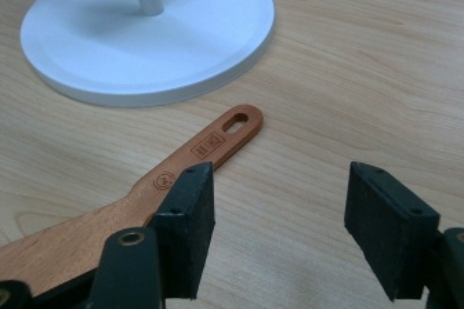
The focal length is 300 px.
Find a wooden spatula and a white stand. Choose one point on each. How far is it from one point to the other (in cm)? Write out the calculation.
Wooden spatula: pixel (43, 260), depth: about 14.3 cm
White stand: pixel (126, 53), depth: about 22.5 cm
Gap across the image: about 13.0 cm
Depth gap = 22.5 - 14.3 = 8.2 cm
Distance = sqrt(gap across the image^2 + depth gap^2) = sqrt(13.0^2 + 8.2^2) = 15.4 cm
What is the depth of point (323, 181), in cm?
17.7
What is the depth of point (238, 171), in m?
0.18
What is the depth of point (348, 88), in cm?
22.0
